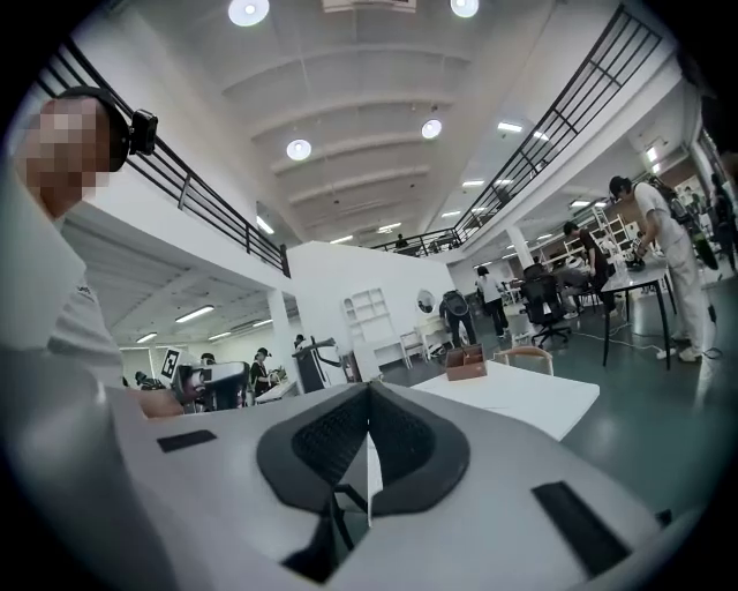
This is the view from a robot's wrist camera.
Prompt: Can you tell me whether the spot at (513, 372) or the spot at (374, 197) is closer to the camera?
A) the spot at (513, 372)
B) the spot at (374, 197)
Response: A

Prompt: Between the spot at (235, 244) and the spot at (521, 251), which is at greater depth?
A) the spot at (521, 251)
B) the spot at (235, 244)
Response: A

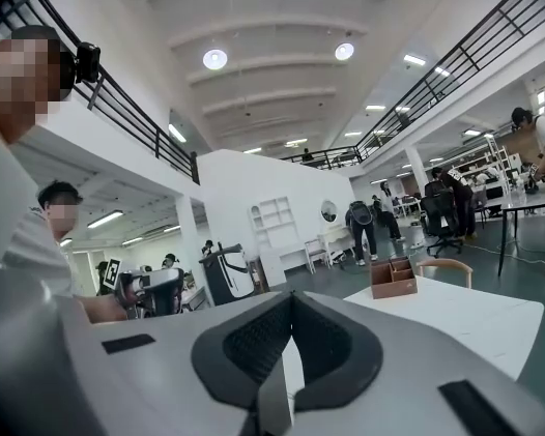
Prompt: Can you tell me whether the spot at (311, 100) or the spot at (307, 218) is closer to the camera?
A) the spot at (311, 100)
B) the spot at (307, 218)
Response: B

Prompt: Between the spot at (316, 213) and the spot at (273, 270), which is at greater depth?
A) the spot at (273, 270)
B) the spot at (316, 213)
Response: B

